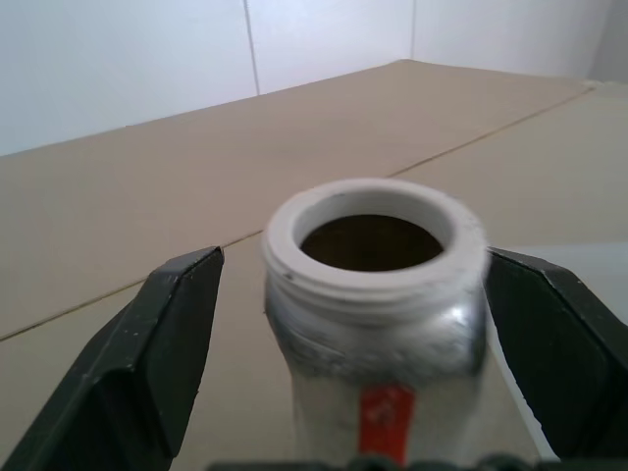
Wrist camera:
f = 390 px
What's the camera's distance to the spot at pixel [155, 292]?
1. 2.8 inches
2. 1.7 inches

1

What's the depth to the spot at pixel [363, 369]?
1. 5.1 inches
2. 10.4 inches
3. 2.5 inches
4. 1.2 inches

3

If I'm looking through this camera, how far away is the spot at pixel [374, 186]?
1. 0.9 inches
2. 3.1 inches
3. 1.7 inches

2

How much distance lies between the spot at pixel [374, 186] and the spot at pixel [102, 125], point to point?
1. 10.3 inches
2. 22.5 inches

2

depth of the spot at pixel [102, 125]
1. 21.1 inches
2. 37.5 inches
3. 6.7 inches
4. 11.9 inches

1

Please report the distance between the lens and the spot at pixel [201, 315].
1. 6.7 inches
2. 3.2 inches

2

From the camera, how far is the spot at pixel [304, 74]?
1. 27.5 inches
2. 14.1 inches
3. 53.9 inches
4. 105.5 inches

1

